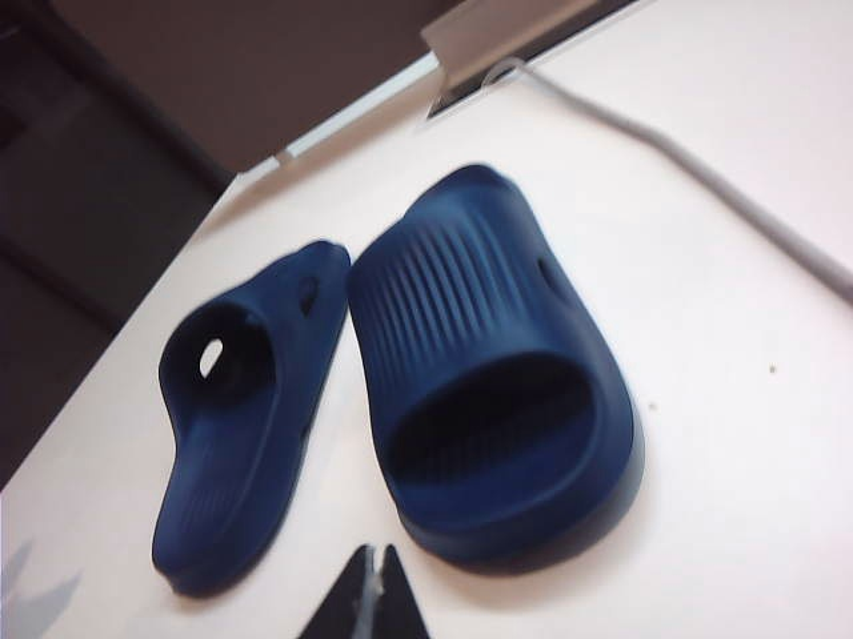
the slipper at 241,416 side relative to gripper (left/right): left
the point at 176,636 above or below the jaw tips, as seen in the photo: below
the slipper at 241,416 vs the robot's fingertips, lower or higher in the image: higher
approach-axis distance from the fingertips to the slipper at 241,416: 23.3 centimeters
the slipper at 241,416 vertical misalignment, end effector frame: 17.5 centimeters down
